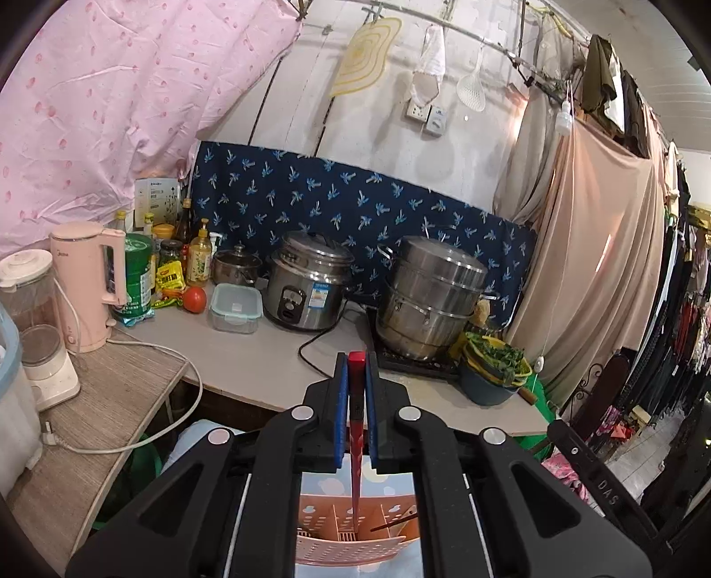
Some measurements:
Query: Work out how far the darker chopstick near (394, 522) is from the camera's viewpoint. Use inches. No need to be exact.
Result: Close to 11 inches.
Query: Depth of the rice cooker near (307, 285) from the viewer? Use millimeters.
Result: I'd say 739 millimeters.
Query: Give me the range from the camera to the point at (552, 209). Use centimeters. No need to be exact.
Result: It's roughly 88 centimeters from the lens.
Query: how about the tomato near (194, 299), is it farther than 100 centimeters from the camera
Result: no
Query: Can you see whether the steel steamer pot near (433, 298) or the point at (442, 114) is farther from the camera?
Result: The point at (442, 114) is more distant.
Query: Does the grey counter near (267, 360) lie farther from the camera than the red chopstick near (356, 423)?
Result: yes
